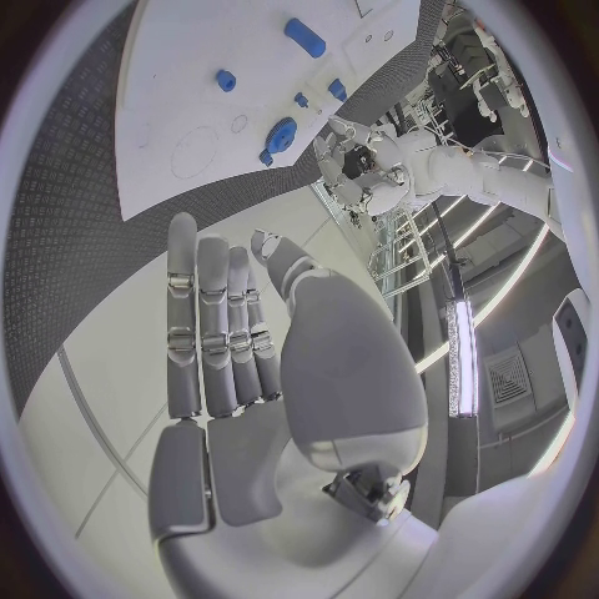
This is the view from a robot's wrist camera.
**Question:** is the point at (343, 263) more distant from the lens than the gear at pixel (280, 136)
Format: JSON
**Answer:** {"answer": true}

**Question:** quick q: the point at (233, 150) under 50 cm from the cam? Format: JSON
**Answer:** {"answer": true}

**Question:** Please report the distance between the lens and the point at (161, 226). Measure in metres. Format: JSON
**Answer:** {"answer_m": 0.204}

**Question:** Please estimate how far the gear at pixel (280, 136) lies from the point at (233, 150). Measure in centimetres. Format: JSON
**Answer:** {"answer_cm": 8.1}

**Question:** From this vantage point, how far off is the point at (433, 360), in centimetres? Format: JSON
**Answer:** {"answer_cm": 121.4}

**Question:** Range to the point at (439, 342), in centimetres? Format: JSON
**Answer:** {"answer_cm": 187.4}

